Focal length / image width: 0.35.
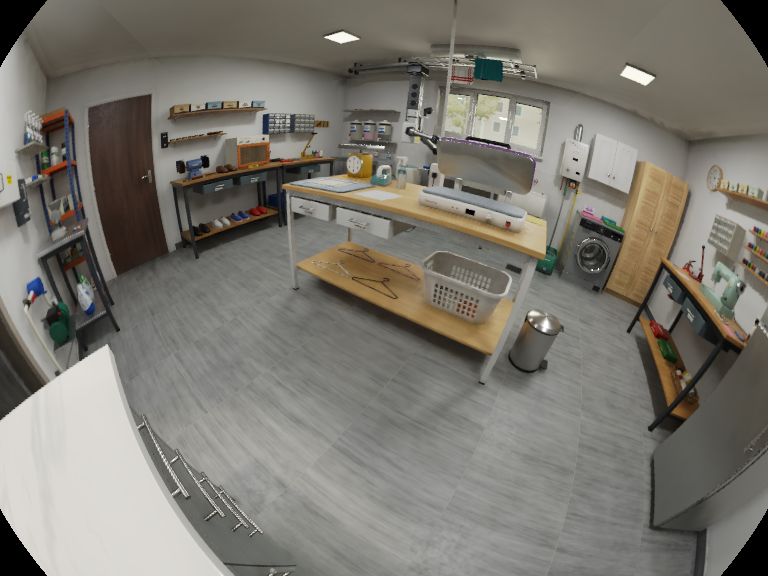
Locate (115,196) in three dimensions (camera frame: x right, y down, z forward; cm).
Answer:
(-295.1, -100.6, 173.9)

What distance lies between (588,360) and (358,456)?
1861 millimetres

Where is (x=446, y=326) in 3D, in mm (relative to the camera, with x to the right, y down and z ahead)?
(380, 234, 1584)

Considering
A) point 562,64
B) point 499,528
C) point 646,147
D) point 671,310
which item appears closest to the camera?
point 499,528

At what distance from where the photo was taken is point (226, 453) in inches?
36.90

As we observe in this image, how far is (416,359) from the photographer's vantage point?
1627 mm

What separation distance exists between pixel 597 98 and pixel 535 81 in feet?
2.874

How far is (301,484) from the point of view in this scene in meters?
0.895

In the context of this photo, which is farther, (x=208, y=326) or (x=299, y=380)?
(x=208, y=326)

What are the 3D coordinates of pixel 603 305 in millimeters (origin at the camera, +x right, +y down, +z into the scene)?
(2590, 207, 2403)

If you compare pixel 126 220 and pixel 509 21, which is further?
pixel 126 220

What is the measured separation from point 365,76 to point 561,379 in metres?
5.053

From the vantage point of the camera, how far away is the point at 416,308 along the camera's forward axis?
1720 mm

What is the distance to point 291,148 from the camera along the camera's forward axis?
364.4cm

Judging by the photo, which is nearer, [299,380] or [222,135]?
[299,380]

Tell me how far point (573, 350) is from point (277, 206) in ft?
12.787

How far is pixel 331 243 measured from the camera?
10.044ft

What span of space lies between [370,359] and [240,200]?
3089mm

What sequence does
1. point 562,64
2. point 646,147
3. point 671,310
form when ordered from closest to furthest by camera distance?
point 562,64
point 671,310
point 646,147

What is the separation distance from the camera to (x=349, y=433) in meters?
1.155

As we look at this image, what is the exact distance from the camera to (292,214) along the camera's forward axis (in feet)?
6.043

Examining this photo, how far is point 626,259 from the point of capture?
236.5cm

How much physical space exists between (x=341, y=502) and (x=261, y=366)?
914 millimetres
